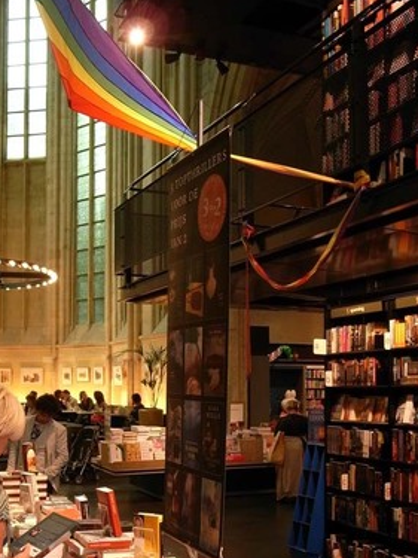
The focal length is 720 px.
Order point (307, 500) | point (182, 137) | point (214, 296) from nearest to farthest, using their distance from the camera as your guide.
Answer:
point (214, 296) → point (182, 137) → point (307, 500)

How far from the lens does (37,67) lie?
2605cm

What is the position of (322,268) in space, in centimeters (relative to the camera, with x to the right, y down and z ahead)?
(98, -8, 642)

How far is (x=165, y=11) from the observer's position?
335 inches

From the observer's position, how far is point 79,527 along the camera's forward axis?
373 centimetres

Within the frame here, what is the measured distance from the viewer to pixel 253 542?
24.5ft

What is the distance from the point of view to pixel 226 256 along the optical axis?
95.7 inches

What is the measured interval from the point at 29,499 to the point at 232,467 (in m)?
6.38

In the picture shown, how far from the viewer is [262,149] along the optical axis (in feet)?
29.8

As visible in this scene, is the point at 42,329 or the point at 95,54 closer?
the point at 95,54

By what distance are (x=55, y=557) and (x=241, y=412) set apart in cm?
921

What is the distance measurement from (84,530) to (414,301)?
10.8ft

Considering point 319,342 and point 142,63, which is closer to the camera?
point 319,342

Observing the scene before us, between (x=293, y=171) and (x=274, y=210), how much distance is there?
9.00 meters

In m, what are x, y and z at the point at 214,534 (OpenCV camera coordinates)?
(0.02, 0.85, 2.36)

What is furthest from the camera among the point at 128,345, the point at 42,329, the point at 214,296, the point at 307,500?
the point at 42,329

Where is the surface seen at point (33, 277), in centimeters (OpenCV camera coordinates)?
(-399, -4, 1628)

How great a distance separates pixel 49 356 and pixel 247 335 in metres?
21.8

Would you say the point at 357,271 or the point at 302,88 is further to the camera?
the point at 302,88

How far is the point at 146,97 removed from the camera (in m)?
5.47

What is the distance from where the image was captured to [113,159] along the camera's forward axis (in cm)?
2325

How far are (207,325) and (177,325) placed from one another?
28 cm

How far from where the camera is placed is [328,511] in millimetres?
6333
